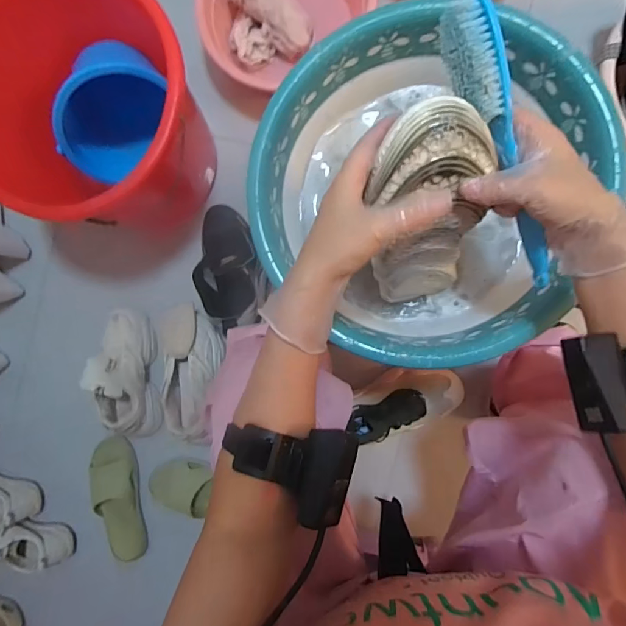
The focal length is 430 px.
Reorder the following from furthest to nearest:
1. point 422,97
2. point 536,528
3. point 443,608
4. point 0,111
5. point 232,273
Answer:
point 232,273 > point 0,111 > point 422,97 > point 536,528 > point 443,608

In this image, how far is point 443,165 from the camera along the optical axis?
34.0 cm

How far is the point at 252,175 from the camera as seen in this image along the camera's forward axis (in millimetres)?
465

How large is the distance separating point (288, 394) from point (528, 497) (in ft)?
0.872

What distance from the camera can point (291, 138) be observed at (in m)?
0.494

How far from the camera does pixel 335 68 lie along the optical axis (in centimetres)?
47.8

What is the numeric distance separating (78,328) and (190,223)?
34.1 centimetres

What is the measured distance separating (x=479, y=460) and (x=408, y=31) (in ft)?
1.537

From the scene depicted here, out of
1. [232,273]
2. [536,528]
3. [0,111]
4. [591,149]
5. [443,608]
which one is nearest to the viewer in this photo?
[443,608]

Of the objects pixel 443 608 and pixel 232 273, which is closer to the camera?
pixel 443 608

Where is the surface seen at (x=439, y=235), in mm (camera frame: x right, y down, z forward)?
(116, -70, 402)

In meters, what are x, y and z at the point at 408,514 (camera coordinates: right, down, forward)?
(0.181, 0.382, 0.809)

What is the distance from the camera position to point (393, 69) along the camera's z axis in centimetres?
85.1

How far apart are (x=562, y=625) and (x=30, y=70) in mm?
863

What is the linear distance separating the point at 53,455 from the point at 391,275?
0.860m

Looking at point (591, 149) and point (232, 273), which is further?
point (232, 273)

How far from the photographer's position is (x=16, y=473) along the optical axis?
87.6 centimetres

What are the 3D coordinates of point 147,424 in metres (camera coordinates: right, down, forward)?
(-0.314, 0.211, 0.795)

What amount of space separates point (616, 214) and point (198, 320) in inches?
25.16

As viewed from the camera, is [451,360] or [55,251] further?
[55,251]

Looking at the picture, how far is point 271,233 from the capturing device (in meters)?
0.477

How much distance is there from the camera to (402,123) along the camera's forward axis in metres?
0.330

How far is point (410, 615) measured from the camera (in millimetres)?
268
